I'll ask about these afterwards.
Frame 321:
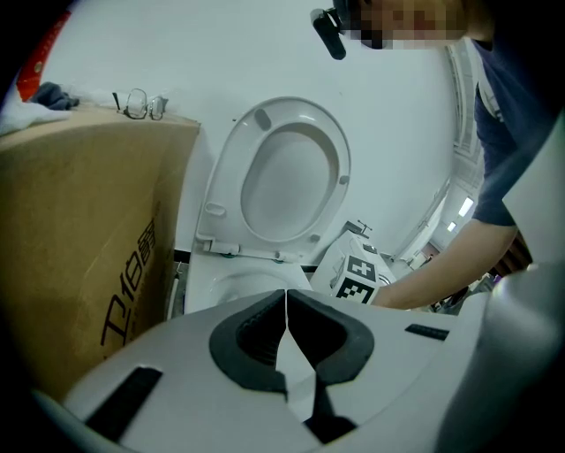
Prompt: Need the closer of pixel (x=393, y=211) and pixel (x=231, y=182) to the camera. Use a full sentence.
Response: In the depth comparison of pixel (x=393, y=211) and pixel (x=231, y=182), the closer one is pixel (x=231, y=182).

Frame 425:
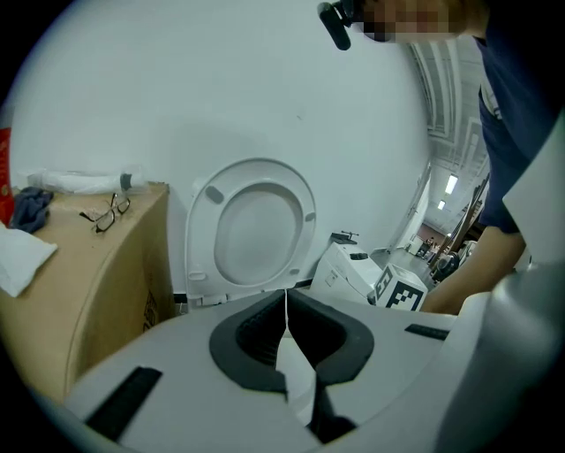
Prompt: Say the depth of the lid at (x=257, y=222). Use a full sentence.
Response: The distance between the lens and the lid at (x=257, y=222) is 32.8 cm.

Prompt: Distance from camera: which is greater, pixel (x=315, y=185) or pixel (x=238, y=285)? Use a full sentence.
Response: In terms of distance to the camera, between pixel (x=315, y=185) and pixel (x=238, y=285) the larger belongs to pixel (x=315, y=185).

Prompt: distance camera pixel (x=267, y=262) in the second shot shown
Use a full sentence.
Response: The camera is separated from pixel (x=267, y=262) in the second shot shown by 38.8 cm.

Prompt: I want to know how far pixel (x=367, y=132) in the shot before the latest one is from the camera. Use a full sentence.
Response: From where the picture was taken, pixel (x=367, y=132) in the shot before the latest one is about 52.2 cm away.

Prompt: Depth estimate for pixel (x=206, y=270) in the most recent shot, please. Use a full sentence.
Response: Seen from the camera, pixel (x=206, y=270) in the most recent shot lies at a depth of 28.1 cm.

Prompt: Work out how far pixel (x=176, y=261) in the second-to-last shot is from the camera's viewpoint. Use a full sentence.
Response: Pixel (x=176, y=261) in the second-to-last shot is at a depth of 57.5 cm.

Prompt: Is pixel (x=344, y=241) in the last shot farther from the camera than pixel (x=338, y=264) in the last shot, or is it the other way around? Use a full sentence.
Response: Of the pair pixel (x=344, y=241) in the last shot and pixel (x=338, y=264) in the last shot, the one farther out is pixel (x=344, y=241) in the last shot.

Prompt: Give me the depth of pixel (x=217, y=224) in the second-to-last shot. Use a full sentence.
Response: The depth of pixel (x=217, y=224) in the second-to-last shot is 27.2 cm.

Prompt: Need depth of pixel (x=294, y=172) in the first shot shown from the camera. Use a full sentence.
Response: The camera is separated from pixel (x=294, y=172) in the first shot shown by 30.2 cm.

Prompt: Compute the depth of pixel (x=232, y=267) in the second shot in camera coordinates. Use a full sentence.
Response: Pixel (x=232, y=267) in the second shot lies at roughly 33.7 cm from the camera.

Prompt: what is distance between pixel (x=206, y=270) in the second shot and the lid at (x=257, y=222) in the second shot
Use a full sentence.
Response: Measured point to point, pixel (x=206, y=270) in the second shot and the lid at (x=257, y=222) in the second shot are 17.0 cm apart.

